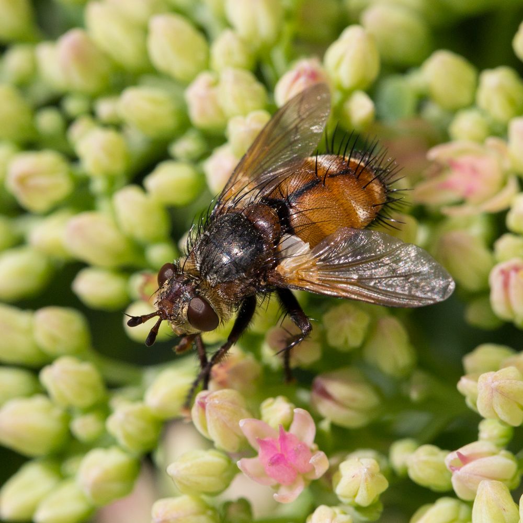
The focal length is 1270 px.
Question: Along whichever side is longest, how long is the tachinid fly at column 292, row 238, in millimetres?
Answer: 12 millimetres

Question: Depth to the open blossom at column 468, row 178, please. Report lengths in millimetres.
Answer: 56 millimetres

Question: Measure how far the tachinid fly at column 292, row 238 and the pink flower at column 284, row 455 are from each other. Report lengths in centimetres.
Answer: 0.9 centimetres

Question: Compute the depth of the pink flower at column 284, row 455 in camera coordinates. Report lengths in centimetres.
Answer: 4.9 centimetres

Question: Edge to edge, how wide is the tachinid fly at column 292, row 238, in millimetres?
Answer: 7 millimetres

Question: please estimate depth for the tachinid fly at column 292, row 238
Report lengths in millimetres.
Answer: 52 millimetres

